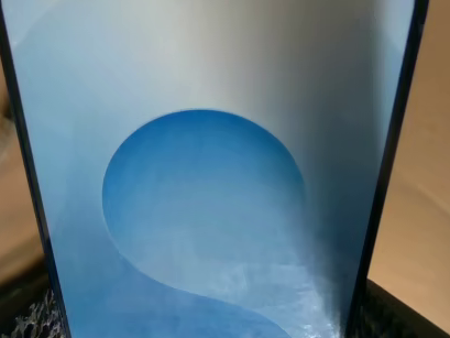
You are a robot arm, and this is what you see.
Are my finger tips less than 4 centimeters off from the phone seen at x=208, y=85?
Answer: No
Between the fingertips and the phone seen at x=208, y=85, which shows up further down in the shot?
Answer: The fingertips
